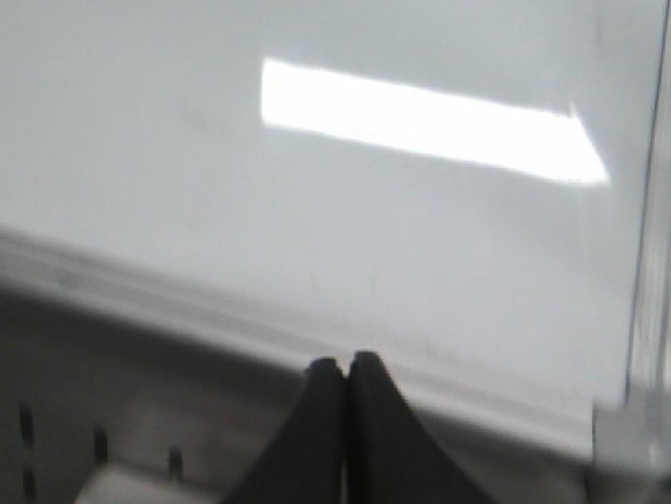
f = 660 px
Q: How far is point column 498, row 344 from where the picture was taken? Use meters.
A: ~0.242 m
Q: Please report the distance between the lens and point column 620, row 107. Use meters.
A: ~0.265 m
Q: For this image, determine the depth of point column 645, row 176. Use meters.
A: ~0.260 m
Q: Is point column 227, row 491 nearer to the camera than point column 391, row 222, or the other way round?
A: Point column 391, row 222
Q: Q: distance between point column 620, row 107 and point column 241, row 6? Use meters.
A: ~0.159 m
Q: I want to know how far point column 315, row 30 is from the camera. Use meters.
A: ~0.270 m
